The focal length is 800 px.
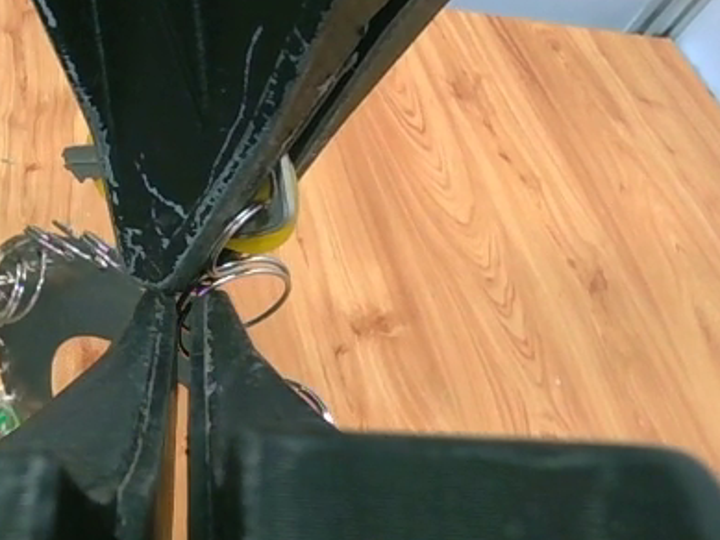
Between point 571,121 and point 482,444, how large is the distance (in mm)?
683

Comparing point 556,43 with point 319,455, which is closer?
point 319,455

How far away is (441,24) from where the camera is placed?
703 mm

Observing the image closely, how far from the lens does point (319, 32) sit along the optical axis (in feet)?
0.301

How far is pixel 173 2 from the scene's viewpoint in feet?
0.344

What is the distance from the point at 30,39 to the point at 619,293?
0.434 meters

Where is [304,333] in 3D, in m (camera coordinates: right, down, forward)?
(-0.033, 0.036, 0.455)

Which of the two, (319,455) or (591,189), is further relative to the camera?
(591,189)

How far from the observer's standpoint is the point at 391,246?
52.4 cm

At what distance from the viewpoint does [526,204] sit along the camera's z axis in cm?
60.3

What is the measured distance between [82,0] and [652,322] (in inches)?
20.76

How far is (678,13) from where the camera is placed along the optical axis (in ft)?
2.804

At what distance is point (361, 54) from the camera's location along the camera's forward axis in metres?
0.108

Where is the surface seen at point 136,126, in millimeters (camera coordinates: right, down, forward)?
(-35, -23, 120)

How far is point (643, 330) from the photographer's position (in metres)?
0.573

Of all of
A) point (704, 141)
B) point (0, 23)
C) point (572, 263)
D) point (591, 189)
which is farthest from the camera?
point (704, 141)

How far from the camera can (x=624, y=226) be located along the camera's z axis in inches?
24.91

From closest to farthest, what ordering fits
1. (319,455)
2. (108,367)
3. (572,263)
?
(319,455) < (108,367) < (572,263)

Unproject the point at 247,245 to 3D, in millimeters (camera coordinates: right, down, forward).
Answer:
(-19, -4, 129)

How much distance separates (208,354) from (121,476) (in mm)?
42

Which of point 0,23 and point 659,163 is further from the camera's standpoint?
point 659,163

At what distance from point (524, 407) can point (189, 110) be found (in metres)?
0.409

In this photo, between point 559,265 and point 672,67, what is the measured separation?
1.103ft
